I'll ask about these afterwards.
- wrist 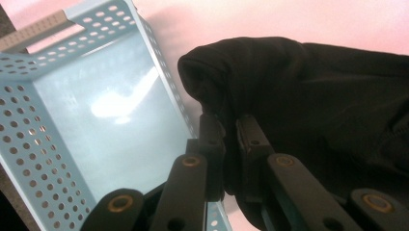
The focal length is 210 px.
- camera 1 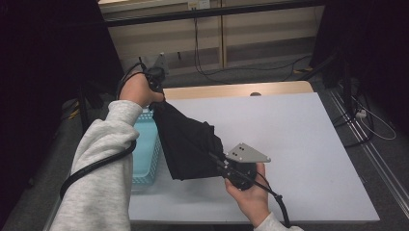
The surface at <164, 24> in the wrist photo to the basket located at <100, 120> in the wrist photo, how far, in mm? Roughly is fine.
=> 161 mm
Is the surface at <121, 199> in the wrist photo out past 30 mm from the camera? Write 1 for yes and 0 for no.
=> 1
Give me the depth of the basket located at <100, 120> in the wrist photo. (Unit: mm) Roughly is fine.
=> 300 mm
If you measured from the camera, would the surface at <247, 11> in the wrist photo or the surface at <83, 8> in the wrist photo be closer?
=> the surface at <83, 8> in the wrist photo
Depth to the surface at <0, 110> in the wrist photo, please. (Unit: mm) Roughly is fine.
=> 242 mm
